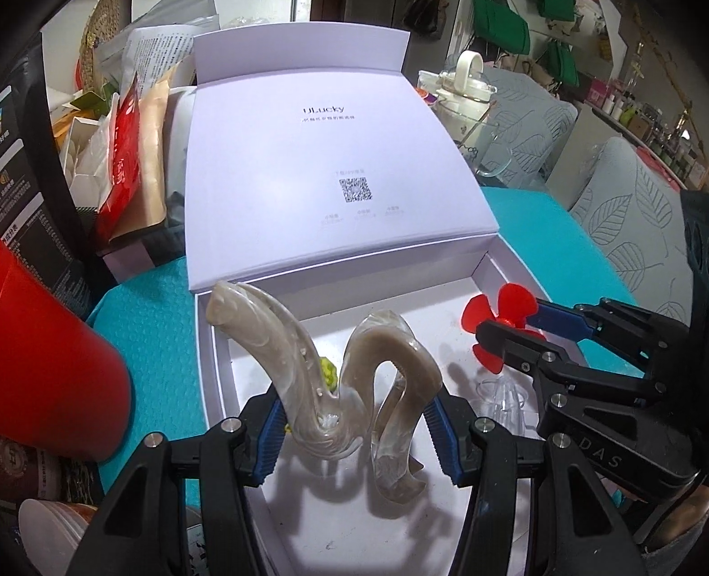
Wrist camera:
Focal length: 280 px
- does the camera sit more than 120 mm from the spot at (163, 182)
- Yep.
- The spot at (509, 300) vs the spot at (391, 242), which is nearer the lens? Answer in a sentence.
- Comparing the spot at (509, 300) and the spot at (391, 242), the smaller distance from the camera belongs to the spot at (509, 300).
- hey which is further back, the spot at (204, 171) or the spot at (185, 453)
Answer in a sentence.
- Comparing the spot at (204, 171) with the spot at (185, 453), the object at greater depth is the spot at (204, 171).
- distance from camera to the spot at (431, 115)? Answer in a sentence.
- The distance from the camera to the spot at (431, 115) comes out to 220 mm.
